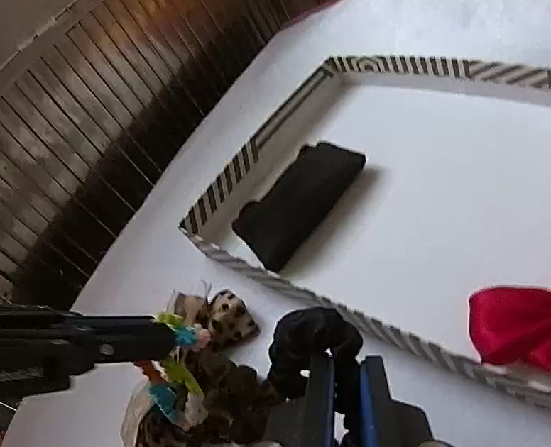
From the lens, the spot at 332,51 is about 453 millimetres away.
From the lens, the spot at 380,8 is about 425 millimetres away.
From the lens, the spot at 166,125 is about 596 millimetres away.
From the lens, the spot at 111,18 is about 494 millimetres away.
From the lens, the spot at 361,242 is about 289 millimetres away.
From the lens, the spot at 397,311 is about 243 millimetres away.
